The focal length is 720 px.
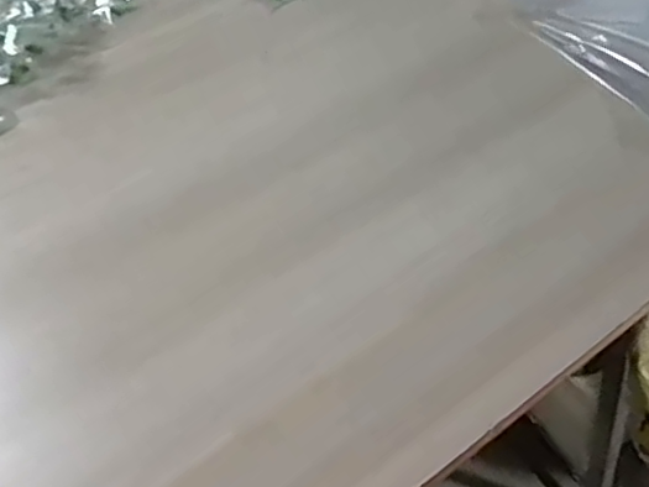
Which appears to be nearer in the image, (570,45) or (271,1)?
(570,45)

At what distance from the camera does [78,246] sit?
77.3cm

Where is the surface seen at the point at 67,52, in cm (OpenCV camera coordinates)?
(-30.2, -22.8, 88.7)

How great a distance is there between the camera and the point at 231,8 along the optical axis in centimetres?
89.0

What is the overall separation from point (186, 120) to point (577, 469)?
78.7 centimetres

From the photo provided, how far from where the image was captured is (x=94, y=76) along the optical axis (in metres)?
0.858

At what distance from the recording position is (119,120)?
2.704ft

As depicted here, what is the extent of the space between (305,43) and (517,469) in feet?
2.424

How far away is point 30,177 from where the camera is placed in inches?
30.38

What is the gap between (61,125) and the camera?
32.00 inches

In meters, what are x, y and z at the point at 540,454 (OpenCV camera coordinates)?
(0.343, 0.332, 1.136)

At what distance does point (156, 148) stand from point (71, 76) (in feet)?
0.455

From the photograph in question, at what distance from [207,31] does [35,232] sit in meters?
0.308

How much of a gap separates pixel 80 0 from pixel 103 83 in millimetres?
175

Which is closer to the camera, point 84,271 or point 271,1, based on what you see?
point 84,271

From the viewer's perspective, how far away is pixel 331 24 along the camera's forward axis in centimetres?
85.9

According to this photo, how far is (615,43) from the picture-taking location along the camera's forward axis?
2.321 feet

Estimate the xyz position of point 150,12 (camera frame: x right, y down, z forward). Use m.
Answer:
(-0.217, -0.292, 0.925)

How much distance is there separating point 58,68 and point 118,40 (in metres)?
0.076

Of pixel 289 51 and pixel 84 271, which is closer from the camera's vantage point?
pixel 84 271

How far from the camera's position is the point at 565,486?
1.126 m
